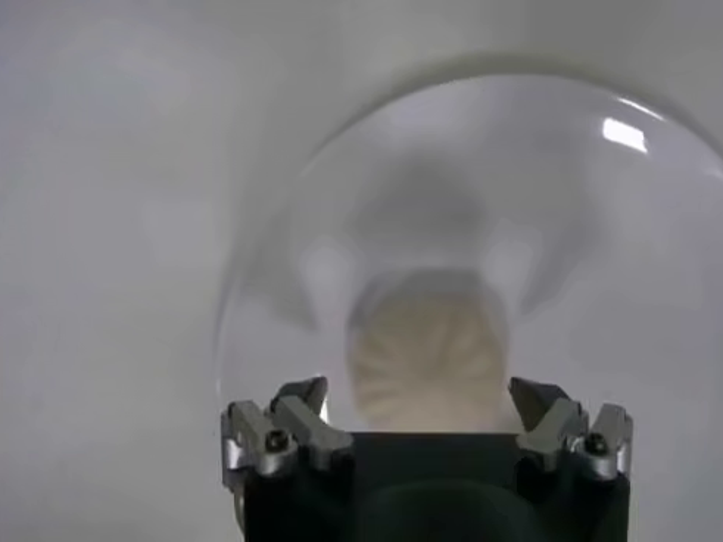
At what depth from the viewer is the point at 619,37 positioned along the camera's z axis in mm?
264

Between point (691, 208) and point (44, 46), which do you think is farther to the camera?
point (44, 46)

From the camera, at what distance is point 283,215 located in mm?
240

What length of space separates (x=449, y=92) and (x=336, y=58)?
0.235 feet

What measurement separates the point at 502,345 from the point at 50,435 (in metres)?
0.25

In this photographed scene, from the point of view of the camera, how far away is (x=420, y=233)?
0.26 metres

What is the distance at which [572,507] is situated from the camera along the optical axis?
127 mm

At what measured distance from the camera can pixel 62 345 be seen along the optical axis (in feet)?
0.88

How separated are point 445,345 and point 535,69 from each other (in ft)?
0.53

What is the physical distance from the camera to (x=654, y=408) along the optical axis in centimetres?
26.4

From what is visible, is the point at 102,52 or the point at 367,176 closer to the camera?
the point at 367,176

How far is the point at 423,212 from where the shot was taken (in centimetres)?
25.5

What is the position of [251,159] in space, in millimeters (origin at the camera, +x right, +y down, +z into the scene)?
(-60, -61, 268)

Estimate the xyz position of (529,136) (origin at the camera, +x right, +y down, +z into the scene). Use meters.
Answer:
(0.087, -0.070, 0.244)

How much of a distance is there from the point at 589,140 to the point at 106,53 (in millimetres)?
263

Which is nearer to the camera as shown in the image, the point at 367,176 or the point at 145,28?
the point at 367,176

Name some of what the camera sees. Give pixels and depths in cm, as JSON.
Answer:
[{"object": "baozi", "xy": [429, 346], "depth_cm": 26.2}]

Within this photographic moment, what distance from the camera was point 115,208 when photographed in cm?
27.0
